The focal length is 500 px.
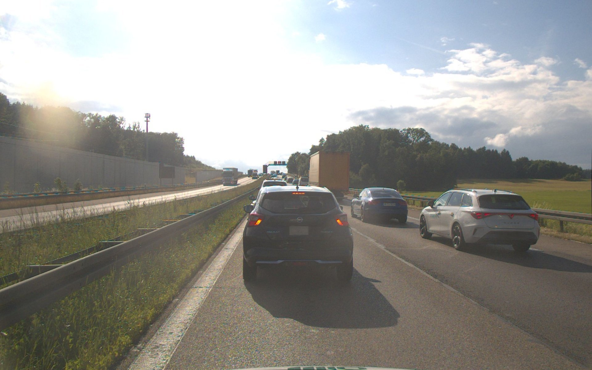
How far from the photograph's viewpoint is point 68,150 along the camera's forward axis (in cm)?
6000

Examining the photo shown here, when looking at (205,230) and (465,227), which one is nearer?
(465,227)

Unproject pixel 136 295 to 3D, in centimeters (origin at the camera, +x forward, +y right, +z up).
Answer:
(586, -193, -127)

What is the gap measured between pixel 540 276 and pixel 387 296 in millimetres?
3344

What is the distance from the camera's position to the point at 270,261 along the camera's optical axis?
738cm

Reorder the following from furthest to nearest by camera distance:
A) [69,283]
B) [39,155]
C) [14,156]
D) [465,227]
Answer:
[39,155] → [14,156] → [465,227] → [69,283]

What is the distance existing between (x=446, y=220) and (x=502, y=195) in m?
1.84

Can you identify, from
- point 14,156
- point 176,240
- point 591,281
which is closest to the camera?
point 591,281

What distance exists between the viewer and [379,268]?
9065 mm

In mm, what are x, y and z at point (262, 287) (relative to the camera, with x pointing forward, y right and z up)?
(7431, -569, -1500)

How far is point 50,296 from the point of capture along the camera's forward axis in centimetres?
426

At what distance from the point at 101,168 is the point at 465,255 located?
6851cm

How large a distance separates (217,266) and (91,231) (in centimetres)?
223

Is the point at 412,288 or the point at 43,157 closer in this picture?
the point at 412,288

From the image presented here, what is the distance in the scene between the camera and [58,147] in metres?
57.2

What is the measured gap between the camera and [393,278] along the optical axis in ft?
27.3

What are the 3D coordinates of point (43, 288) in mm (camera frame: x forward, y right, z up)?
(4063, -2104, -825)

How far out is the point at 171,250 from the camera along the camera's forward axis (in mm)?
8991

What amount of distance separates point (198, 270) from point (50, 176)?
5302cm

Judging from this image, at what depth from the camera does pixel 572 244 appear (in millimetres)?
13397

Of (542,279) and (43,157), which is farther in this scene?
(43,157)

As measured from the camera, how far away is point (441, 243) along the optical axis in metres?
13.1

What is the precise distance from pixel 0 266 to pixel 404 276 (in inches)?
230
